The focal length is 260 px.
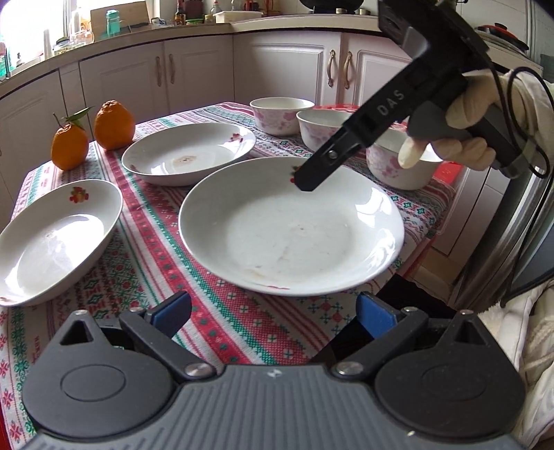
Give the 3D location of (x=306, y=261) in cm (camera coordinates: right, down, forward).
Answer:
(2.5, 2.2, 19.6)

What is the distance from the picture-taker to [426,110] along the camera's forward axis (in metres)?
0.153

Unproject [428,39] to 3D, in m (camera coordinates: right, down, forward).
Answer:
(0.101, -0.128, 0.110)

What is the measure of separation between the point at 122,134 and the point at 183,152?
0.145 m

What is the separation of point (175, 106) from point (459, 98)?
1205 mm

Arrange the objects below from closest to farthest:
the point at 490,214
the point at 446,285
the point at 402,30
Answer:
1. the point at 402,30
2. the point at 490,214
3. the point at 446,285

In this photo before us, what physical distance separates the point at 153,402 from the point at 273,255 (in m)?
0.160

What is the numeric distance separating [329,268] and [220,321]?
0.088 meters

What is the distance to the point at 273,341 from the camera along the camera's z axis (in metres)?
0.150

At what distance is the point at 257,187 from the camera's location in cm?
26.3

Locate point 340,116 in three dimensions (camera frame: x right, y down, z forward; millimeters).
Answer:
(110, -192, 385)

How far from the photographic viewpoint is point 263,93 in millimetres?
1094

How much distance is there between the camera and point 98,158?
14.70 inches

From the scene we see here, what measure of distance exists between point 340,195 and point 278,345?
160 millimetres

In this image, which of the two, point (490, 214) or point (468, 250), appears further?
point (468, 250)

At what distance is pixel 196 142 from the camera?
1.236 ft

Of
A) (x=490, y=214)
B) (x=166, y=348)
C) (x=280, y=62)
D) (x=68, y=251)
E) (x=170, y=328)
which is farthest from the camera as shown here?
(x=280, y=62)

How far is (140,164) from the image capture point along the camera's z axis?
311 mm

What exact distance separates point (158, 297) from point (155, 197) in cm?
14.4

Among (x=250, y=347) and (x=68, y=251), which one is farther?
(x=68, y=251)

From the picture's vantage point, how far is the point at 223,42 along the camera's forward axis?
1003 millimetres

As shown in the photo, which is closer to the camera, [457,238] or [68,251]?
[68,251]

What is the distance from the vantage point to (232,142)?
0.362 m
